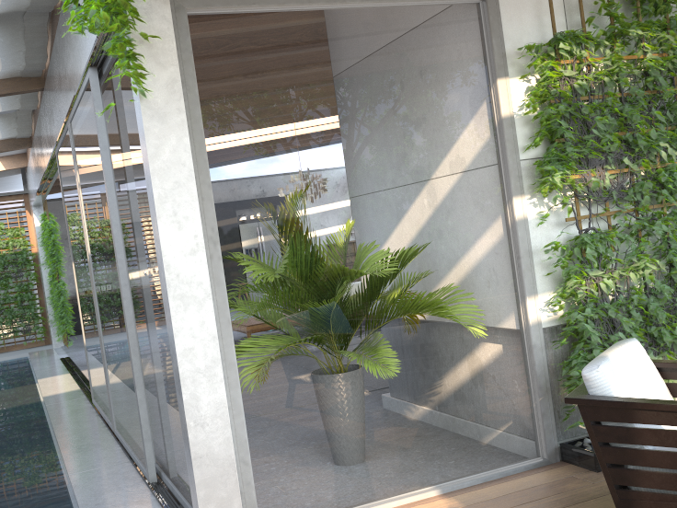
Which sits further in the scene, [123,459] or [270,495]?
[123,459]

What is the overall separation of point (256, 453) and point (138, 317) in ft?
5.76

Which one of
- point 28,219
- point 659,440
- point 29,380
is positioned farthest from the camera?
point 28,219

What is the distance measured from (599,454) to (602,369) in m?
0.33

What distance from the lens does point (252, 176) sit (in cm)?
398

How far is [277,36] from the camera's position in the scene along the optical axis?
4.05 m

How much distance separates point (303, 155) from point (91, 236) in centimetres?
305

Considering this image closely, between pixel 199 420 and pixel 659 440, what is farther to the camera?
pixel 199 420

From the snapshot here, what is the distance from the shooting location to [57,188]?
1724 cm

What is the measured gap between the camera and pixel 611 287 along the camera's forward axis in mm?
4513

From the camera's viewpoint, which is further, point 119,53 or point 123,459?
point 123,459

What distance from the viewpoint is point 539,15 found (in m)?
4.63

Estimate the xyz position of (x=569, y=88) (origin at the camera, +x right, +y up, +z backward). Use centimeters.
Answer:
(126, 90, -452)

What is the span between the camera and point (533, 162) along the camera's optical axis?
15.1 feet

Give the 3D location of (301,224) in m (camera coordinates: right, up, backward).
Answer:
(-0.19, 0.15, -4.07)

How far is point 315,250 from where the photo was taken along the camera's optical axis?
4.09 meters

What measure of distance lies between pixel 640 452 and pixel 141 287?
3080 mm

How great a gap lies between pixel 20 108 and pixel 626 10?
7.70 m

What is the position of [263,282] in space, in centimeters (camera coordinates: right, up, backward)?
(-37, -14, -398)

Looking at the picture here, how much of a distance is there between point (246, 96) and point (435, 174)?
1.10 meters

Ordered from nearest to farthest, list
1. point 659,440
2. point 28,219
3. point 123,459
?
point 659,440, point 123,459, point 28,219

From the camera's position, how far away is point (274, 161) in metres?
4.02

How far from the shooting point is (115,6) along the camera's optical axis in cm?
343
